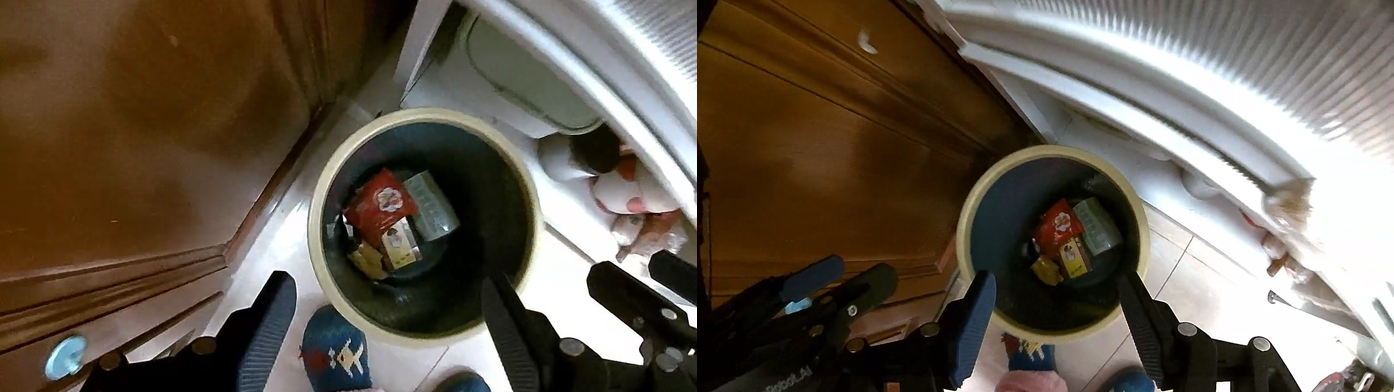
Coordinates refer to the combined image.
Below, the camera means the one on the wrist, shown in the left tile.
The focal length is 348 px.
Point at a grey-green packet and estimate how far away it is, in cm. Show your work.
Location: (428, 204)
Edges: (413, 176), (443, 236)
Size in the image = sqrt((443 - 413)^2 + (236 - 176)^2) = 67 px
Real size ≈ 10.7 cm
Depth = focal length * real size / size in the image = 348 * 10.7 / 67 = 55.6 cm
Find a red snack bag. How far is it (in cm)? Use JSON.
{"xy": [381, 205], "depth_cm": 53.2}
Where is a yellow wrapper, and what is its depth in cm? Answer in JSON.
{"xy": [367, 262], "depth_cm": 53.5}
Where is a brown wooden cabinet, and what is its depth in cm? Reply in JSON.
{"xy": [117, 54], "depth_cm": 9.0}
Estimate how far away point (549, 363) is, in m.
0.07
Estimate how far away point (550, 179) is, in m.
0.50
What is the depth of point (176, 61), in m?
0.13
